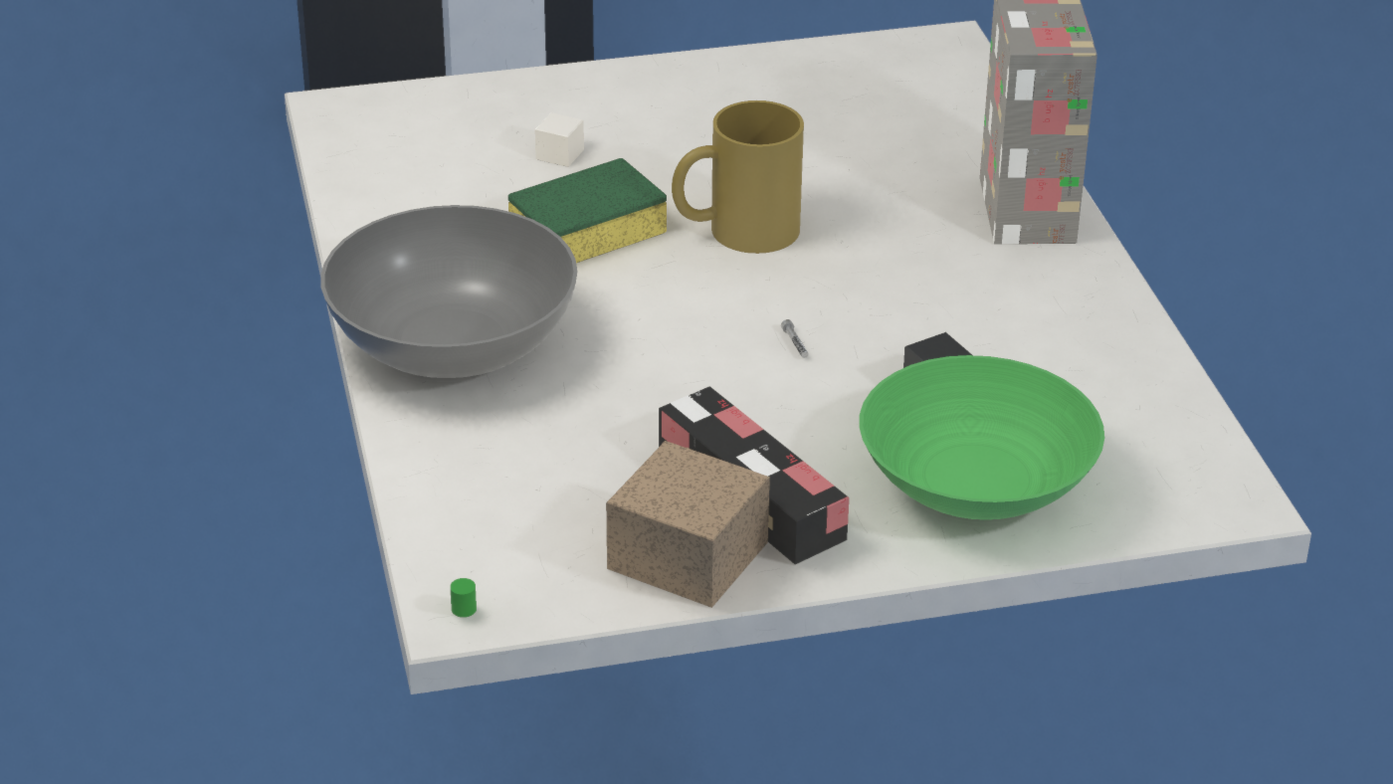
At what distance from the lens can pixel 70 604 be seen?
113.34 inches

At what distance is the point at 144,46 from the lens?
386.0cm

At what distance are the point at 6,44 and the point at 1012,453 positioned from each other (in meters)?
2.319

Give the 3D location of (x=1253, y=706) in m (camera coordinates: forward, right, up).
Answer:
(2.766, 0.566, -0.320)

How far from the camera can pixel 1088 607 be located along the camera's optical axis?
288.9cm

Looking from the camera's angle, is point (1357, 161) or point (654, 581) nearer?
point (654, 581)

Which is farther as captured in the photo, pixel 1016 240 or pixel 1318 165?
pixel 1318 165

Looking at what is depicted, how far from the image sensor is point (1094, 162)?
3625mm

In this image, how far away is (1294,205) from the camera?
11.623 feet

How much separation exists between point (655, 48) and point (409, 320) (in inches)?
72.56

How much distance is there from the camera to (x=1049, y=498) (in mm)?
1855

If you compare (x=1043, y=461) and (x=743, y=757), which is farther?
(x=743, y=757)

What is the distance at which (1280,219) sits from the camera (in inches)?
138.38

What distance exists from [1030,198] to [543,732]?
859 millimetres

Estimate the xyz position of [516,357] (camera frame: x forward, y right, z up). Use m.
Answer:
(2.001, -0.132, 0.025)

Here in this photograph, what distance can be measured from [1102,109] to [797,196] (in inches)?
65.38

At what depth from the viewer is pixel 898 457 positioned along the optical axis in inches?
76.29

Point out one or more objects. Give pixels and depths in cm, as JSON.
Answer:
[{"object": "box", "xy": [688, 523], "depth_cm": 180.0}, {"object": "bowl", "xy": [449, 289], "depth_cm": 211.0}]
